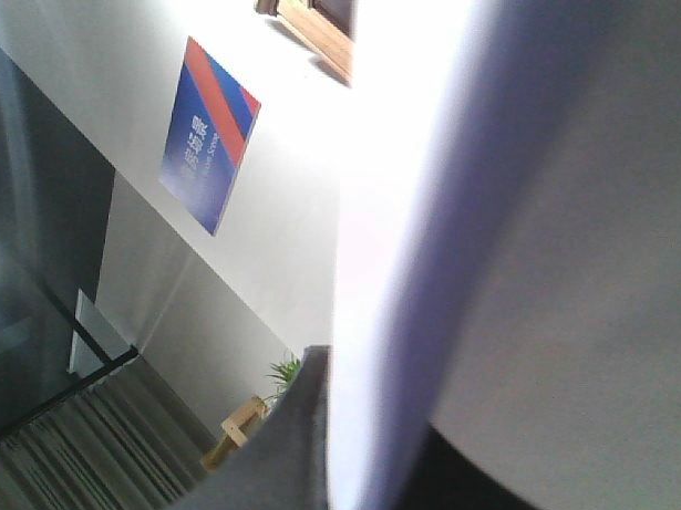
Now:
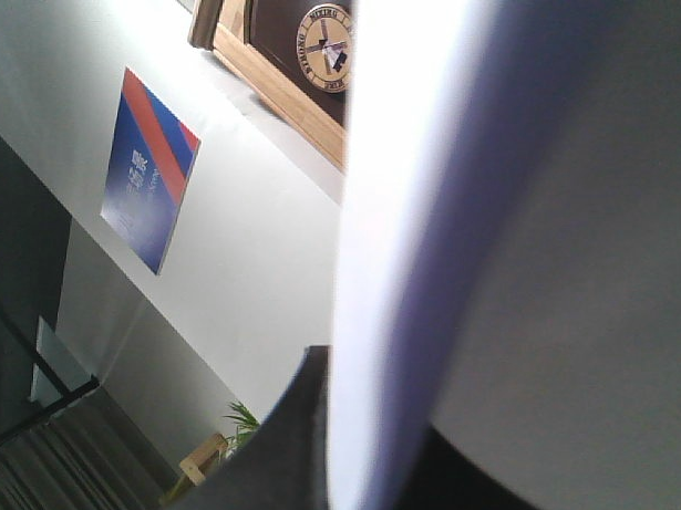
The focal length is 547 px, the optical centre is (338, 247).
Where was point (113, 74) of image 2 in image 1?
[176, 43]
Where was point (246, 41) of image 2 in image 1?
[310, 6]
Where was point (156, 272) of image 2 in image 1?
[212, 233]
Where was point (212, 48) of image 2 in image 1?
[276, 13]
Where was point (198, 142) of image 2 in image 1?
[259, 105]
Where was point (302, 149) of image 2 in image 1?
hidden
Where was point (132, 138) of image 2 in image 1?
[192, 104]
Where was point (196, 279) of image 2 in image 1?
[252, 238]
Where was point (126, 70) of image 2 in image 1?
[189, 38]
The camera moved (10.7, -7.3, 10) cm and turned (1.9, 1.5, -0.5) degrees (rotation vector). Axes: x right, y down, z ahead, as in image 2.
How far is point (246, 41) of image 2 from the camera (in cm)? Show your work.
Same point in image 1: (310, 6)
Lens distortion: small
Corrected for the turn = (310, 6) rotated by (-1.9, -1.5, 0.5) degrees = (298, 27)
Shift in x = 298 - 246 = 52 px
Pixels from centre = 298 - 338 = -40 px
Depth = (focal length * move right - pixels from centre * move ahead) / shift = (547 * 10.7 - (-40) * 10) / 52 = (5852.9 - (-400)) / 52 = 6252.9 / 52 = 120.2 cm
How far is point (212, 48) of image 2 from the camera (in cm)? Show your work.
Same point in image 1: (276, 13)
Lens distortion: small
Corrected for the turn = (276, 13) rotated by (-1.9, -1.5, 0.5) degrees = (264, 33)
Shift in x = 264 - 212 = 52 px
Pixels from centre = 264 - 338 = -74 px
Depth = (focal length * move right - pixels from centre * move ahead) / shift = (547 * 10.7 - (-74) * 10) / 52 = (5852.9 - (-740)) / 52 = 6592.9 / 52 = 126.8 cm
